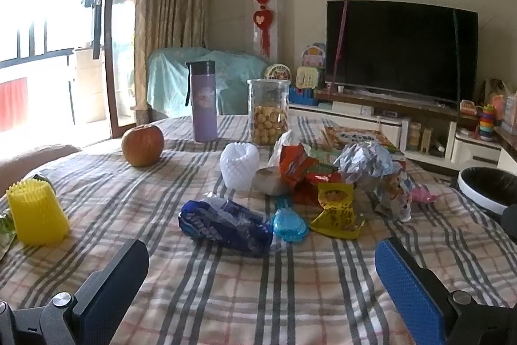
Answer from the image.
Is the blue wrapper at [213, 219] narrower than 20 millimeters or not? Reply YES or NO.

NO

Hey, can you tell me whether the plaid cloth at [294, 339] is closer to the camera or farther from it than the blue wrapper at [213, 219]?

closer

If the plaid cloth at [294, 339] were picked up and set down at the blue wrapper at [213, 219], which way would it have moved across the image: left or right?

left

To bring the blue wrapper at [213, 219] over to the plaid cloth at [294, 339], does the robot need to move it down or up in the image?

down

